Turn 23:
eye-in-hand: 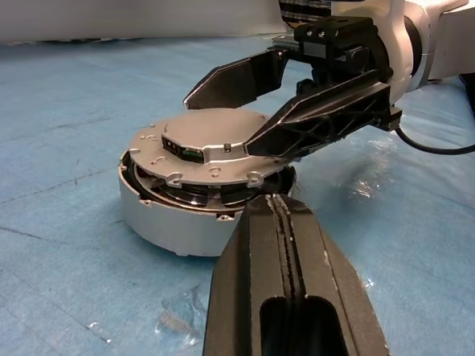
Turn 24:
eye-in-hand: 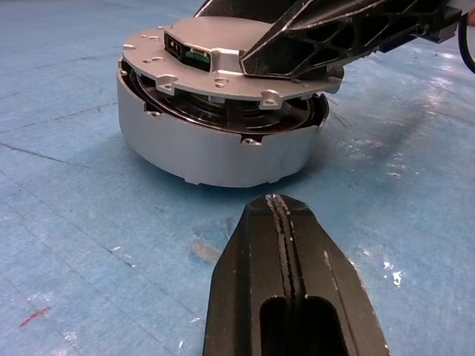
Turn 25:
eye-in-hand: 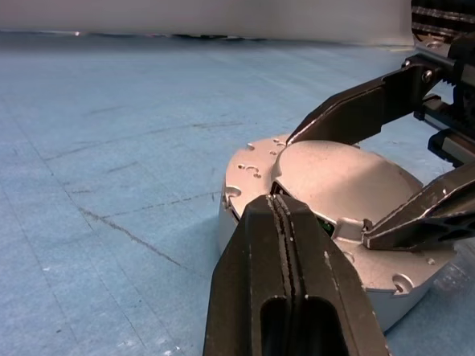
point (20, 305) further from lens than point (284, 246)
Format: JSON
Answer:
{"estimate": true}
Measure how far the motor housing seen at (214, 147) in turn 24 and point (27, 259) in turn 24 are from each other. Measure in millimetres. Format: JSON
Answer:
{"estimate_mm": 71}
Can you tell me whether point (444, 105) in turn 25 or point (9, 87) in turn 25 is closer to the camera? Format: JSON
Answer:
{"estimate": "point (444, 105) in turn 25"}
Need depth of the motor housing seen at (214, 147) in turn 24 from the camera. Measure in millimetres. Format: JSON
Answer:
{"estimate_mm": 109}
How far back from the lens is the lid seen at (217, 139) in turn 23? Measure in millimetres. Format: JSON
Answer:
{"estimate_mm": 153}
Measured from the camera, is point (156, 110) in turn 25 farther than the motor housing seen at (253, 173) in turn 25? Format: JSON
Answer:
{"estimate": true}
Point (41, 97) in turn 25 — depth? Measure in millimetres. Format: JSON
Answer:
{"estimate_mm": 268}
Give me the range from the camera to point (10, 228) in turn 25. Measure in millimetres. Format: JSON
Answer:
{"estimate_mm": 141}
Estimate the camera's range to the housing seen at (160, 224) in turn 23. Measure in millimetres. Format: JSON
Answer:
{"estimate_mm": 141}
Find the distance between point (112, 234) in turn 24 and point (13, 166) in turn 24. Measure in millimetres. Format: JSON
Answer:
{"estimate_mm": 65}
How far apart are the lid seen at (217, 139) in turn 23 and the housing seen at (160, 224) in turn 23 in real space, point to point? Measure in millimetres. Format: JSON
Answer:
{"estimate_mm": 47}
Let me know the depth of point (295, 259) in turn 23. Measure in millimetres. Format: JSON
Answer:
{"estimate_mm": 68}
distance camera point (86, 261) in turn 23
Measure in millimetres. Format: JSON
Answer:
{"estimate_mm": 149}
